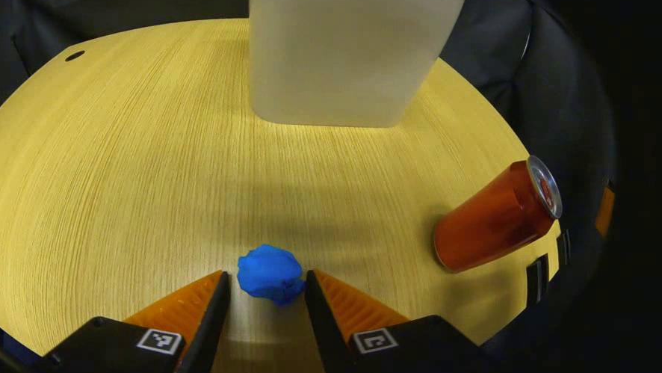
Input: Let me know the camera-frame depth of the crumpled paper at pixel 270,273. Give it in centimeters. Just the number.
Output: 12.3
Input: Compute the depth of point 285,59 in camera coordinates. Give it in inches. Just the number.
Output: 6.5
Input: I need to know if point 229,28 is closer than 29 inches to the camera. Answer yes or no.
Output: yes
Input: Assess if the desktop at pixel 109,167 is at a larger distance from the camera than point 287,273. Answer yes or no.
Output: yes
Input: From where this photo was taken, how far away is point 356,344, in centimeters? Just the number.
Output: 6.8
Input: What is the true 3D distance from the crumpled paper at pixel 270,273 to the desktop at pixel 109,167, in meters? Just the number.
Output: 0.191
